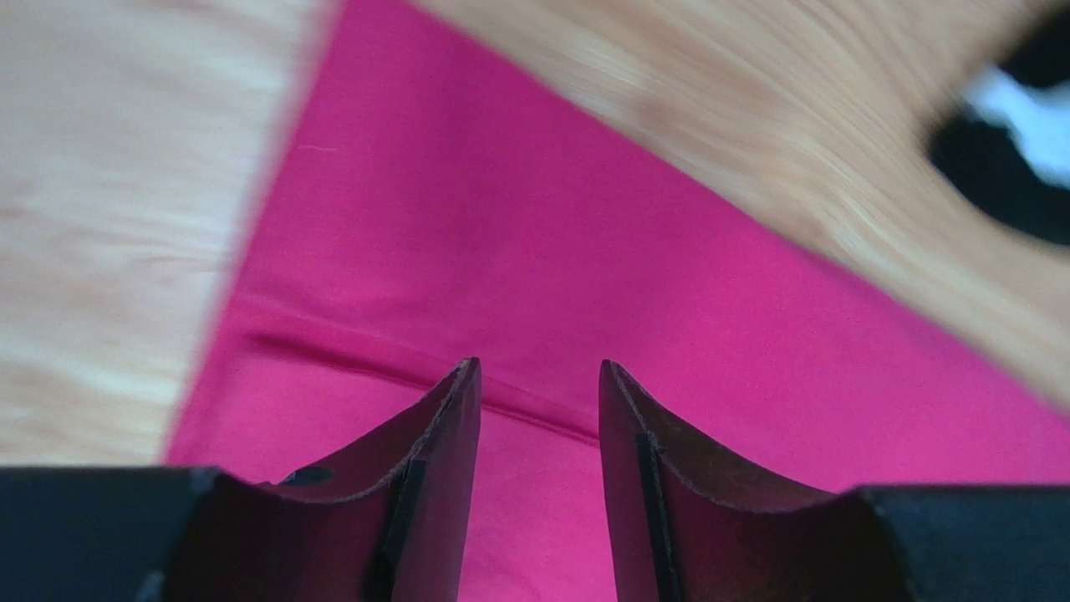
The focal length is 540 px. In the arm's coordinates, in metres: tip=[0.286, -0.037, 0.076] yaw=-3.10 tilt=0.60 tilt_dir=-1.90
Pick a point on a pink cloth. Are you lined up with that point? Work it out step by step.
Pink cloth: pixel (477, 231)
Spot straight below the gripper: (497, 297)
Gap right in the image ~ -0.007 m
Gap up in the image ~ 0.026 m
Image right, in the arm's axes = (cos(yaw), sin(yaw)) = (cos(-3.10), sin(-3.10)) = (-0.999, -0.042)
Image up, in the arm's axes = (-sin(yaw), cos(yaw)) = (0.042, -0.999)
Move = gap right * image right + gap up * image up = -0.007 * (-0.999, -0.042) + 0.026 * (0.042, -0.999) = (0.008, -0.026) m
Target = tip + move = (0.286, -0.037) + (0.008, -0.026) = (0.294, -0.063) m
Length of the move = sqrt(0.008**2 + (-0.026)**2) = 0.027 m
Lined up (within 0.02 m)? 0.027 >= 0.02, so no
